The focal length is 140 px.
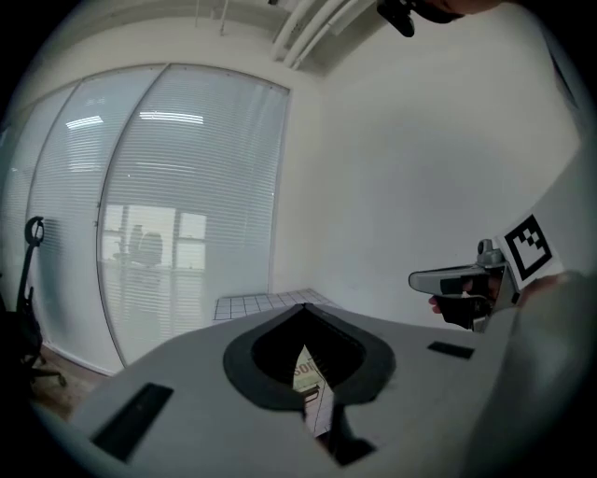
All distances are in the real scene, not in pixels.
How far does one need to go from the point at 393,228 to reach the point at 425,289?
41.5 cm

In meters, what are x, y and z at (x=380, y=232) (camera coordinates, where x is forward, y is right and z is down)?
(0.538, 0.336, -0.018)

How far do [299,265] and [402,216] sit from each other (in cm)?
64.6

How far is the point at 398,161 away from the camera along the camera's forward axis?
1.520 feet

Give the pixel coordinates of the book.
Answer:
(308,372)

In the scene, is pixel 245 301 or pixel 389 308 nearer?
pixel 389 308

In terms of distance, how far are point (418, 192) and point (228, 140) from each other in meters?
0.984

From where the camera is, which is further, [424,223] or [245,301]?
[245,301]

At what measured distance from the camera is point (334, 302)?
0.730 m

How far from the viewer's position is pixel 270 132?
0.802 m

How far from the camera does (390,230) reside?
0.498m

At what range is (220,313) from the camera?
533 mm

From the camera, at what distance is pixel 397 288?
44.7cm

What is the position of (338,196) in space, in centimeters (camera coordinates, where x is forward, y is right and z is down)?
(77.2, 22.2, -23.4)

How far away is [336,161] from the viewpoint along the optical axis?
0.795 metres

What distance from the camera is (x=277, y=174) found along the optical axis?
83.7 cm

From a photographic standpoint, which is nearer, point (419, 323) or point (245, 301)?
point (419, 323)

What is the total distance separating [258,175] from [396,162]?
71.6 centimetres
